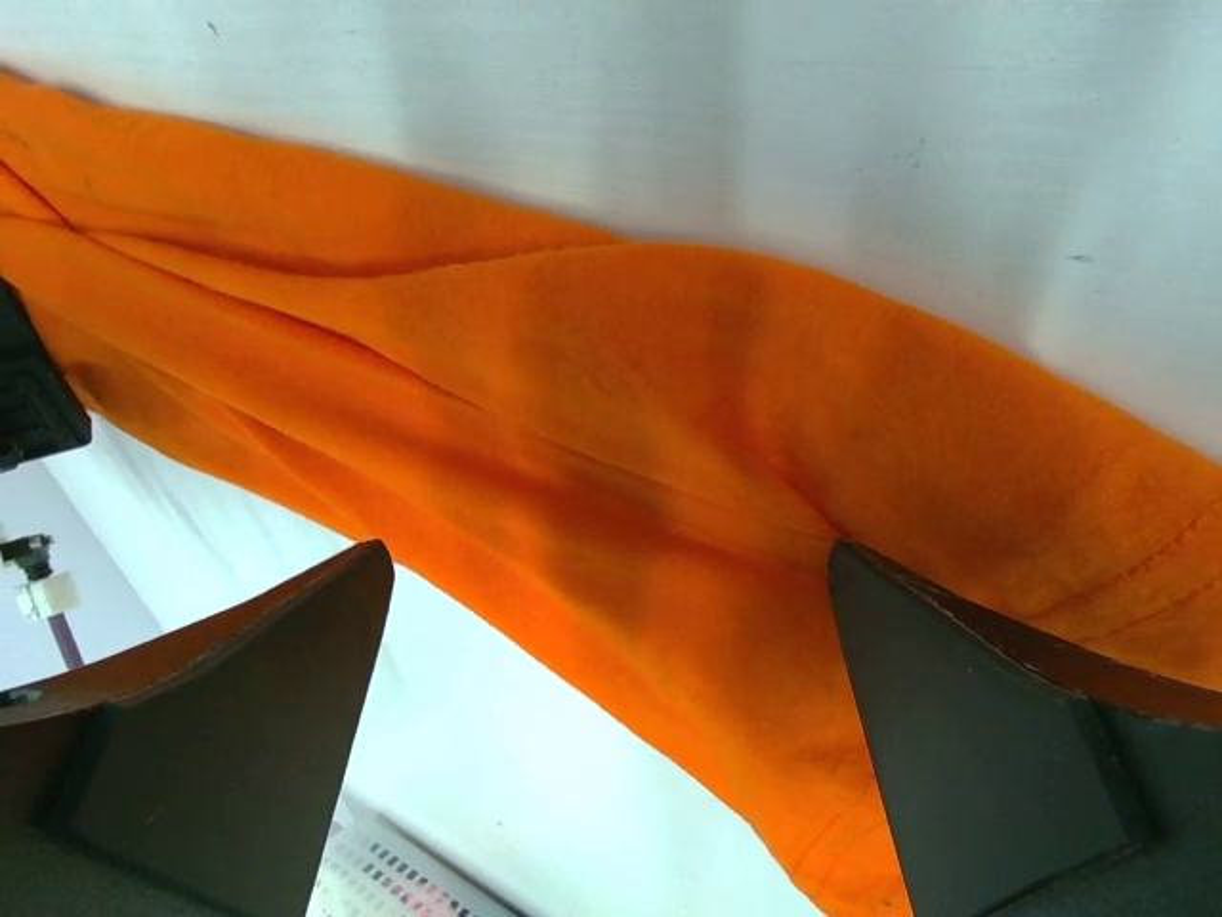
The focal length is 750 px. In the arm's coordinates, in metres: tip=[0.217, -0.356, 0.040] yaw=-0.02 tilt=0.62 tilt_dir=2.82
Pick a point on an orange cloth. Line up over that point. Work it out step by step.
Orange cloth: at (621, 440)
Spot straight below the gripper: (666, 492)
Gap right in the picture ~ -0.010 m
Gap up in the picture ~ 0.011 m
Picture right, in the arm's axes = (cos(yaw), sin(yaw)) = (cos(-0.02), sin(-0.02)) = (1.000, -0.020)
Picture up, in the arm's axes = (-sin(yaw), cos(yaw)) = (0.020, 1.000)
Move = gap right * picture right + gap up * picture up = -0.010 * (1.000, -0.020) + 0.011 * (0.020, 1.000) = (-0.010, 0.011) m
Target = tip + move = (0.217, -0.356) + (-0.010, 0.011) = (0.207, -0.345) m
Distance to move = sqrt((-0.010)**2 + 0.011**2) = 0.015 m
Already lined up (within 0.02 m)? 0.015 < 0.02, so yes
